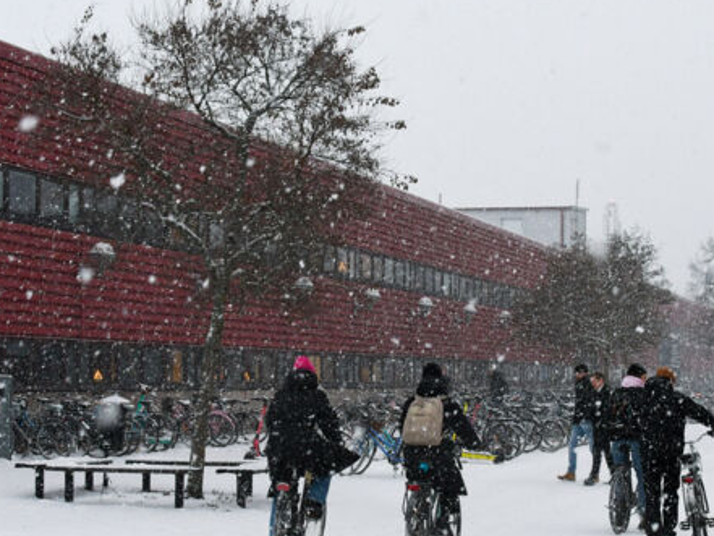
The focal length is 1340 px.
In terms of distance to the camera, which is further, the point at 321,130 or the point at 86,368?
the point at 86,368

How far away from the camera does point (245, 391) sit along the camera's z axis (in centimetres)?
3406

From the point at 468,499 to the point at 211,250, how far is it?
15.2ft

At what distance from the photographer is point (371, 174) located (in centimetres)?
1748

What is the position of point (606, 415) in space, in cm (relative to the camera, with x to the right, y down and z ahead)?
(290, 172, 1544)

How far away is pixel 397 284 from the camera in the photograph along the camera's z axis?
43.5 metres

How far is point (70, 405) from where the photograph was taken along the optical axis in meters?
23.9

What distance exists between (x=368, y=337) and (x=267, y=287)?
77.3 ft

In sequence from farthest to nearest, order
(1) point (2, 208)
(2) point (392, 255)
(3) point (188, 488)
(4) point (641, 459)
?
1. (2) point (392, 255)
2. (1) point (2, 208)
3. (3) point (188, 488)
4. (4) point (641, 459)

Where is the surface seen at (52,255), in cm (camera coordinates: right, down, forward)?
(-580, -24, 2575)

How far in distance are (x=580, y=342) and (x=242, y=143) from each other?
37387 mm

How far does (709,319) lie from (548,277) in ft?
54.9

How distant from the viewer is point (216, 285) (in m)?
17.1

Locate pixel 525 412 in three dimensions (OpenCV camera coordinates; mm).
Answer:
(3484, 2983, 27491)

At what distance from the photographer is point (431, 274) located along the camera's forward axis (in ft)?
153

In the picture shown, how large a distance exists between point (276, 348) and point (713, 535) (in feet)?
76.6

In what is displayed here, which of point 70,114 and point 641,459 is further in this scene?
point 70,114

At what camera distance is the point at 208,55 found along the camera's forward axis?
1695cm

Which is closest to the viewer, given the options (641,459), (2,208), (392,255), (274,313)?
(641,459)

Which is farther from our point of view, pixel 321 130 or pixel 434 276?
pixel 434 276

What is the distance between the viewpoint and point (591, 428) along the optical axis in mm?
19634

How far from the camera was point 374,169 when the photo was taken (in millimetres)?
17373

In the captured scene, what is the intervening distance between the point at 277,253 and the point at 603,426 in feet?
16.3
